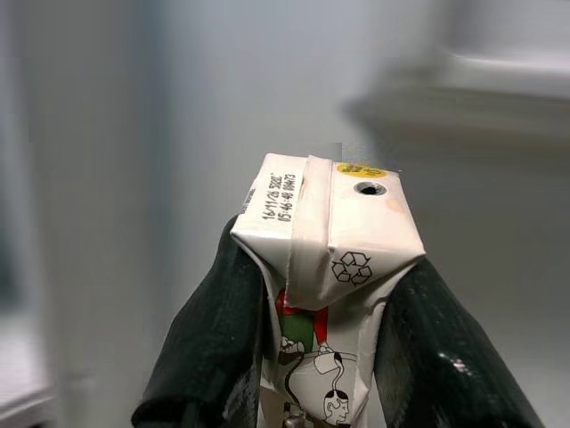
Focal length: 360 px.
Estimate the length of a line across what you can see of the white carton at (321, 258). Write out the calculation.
Physical size: about 5.6 cm
Edges: (275, 391), (355, 165)
Size in pixels = sqrt((355 - 275)^2 + (391 - 165)^2) = 240 px
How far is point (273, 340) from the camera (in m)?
0.073
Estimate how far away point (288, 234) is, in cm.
6.5
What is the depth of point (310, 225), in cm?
6.7
